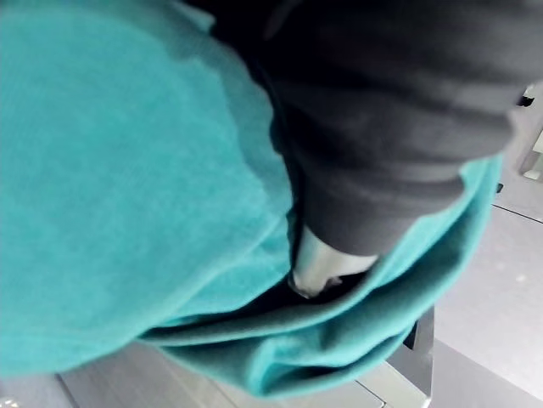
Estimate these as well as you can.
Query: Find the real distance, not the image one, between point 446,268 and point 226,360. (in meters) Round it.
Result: 0.08 meters
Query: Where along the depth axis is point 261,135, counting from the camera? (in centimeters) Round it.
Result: 6 centimeters
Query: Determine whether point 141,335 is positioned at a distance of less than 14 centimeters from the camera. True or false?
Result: true
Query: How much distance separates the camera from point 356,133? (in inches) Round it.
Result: 2 inches
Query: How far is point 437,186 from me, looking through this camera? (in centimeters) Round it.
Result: 6 centimeters
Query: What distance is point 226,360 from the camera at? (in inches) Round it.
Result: 3 inches
